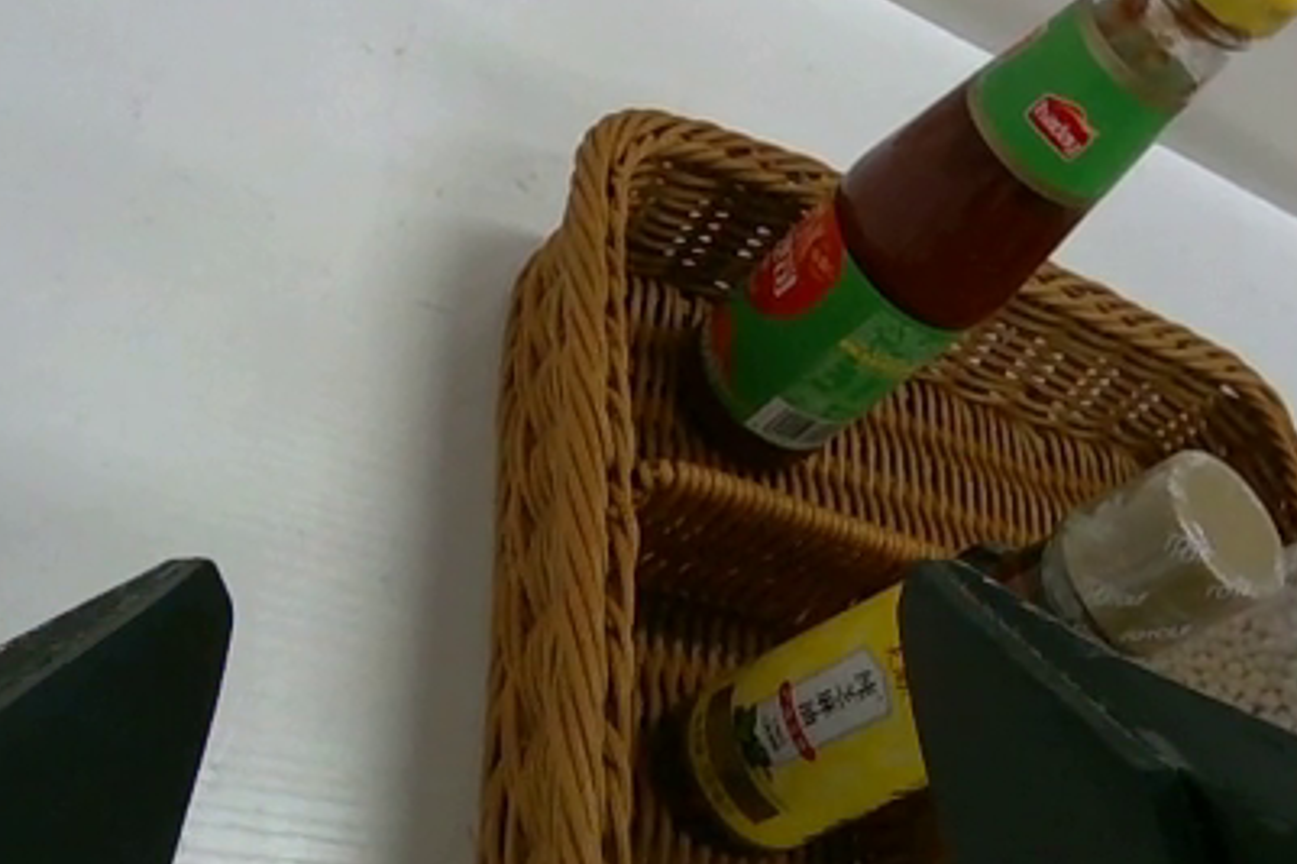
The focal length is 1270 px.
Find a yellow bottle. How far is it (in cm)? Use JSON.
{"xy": [832, 710], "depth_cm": 26.1}
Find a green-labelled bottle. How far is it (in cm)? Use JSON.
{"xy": [946, 205], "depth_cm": 29.7}
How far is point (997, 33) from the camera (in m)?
0.64
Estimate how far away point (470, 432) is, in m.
0.35
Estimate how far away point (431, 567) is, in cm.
31.9
